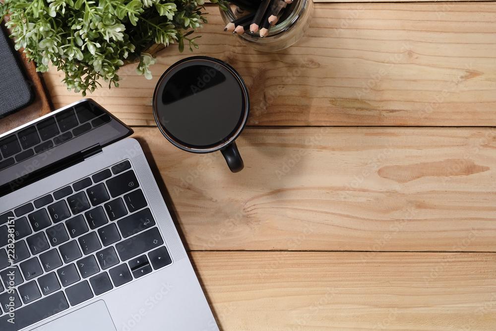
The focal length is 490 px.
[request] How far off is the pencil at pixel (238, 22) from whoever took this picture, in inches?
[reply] 16.1
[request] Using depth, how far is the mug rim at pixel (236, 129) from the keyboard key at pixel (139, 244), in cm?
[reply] 14.2
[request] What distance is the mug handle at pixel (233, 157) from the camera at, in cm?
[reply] 41.5
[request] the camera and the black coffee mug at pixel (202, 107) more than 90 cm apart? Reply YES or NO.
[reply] NO
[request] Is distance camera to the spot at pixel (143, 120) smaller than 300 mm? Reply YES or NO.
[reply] NO
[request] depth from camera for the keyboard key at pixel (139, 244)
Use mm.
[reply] 455
